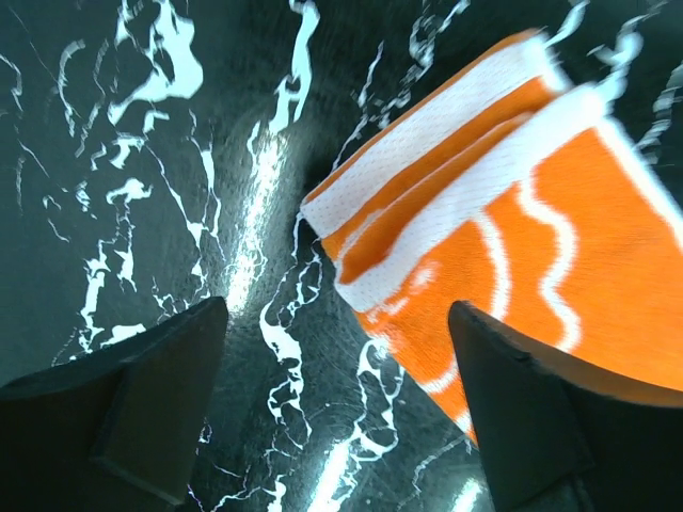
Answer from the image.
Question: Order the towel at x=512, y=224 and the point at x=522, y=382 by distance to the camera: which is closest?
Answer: Of the point at x=522, y=382 and the towel at x=512, y=224, the one nearer the lens is the point at x=522, y=382.

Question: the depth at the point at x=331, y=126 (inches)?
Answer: The point at x=331, y=126 appears at a camera distance of 7.1 in.

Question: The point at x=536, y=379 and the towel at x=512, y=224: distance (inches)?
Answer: In the real scene, the point at x=536, y=379 and the towel at x=512, y=224 are separated by 3.9 in, point to point.

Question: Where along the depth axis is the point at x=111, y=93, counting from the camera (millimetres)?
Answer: Relative to the camera, the point at x=111, y=93 sits at a depth of 183 mm.

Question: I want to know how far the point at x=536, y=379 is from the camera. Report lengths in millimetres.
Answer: Looking through the camera, the point at x=536, y=379 is about 84 mm away.

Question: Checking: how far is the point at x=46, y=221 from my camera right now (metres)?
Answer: The camera sees the point at x=46, y=221 at a depth of 0.203 m.

